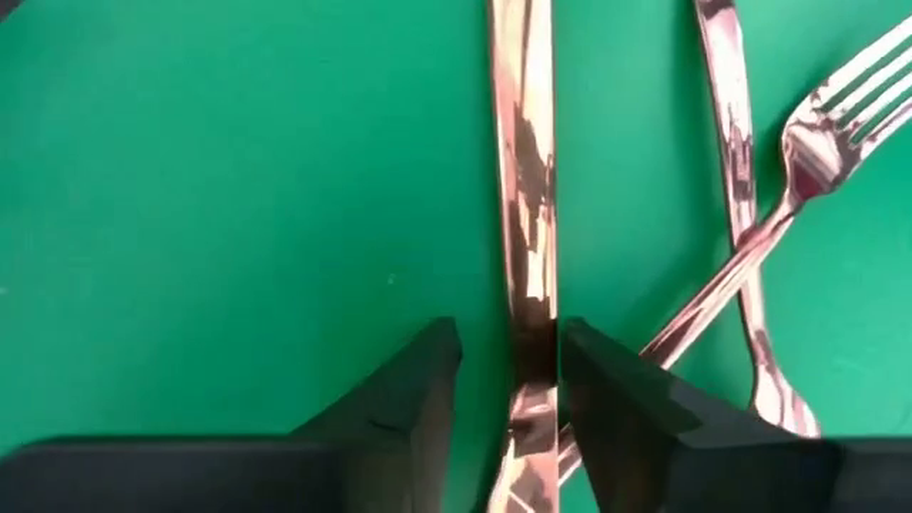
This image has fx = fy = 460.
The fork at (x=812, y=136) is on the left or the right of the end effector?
right
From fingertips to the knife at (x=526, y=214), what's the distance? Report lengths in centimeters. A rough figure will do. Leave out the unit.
3
